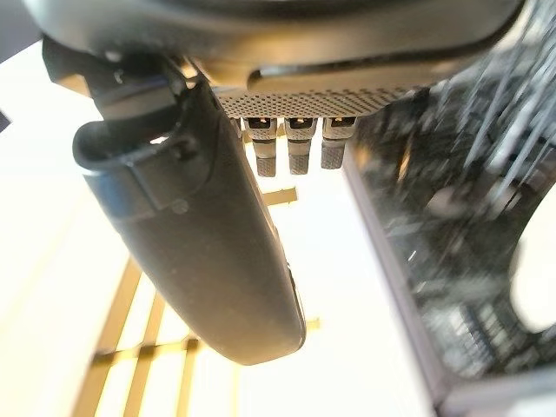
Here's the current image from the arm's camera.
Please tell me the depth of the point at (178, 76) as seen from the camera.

4.8 centimetres.

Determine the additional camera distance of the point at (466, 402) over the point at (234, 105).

12.4 centimetres.

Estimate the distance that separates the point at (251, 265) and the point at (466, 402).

24.9 centimetres.

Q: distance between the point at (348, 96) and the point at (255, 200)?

4.0 centimetres.

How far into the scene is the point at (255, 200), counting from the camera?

6.4 centimetres.

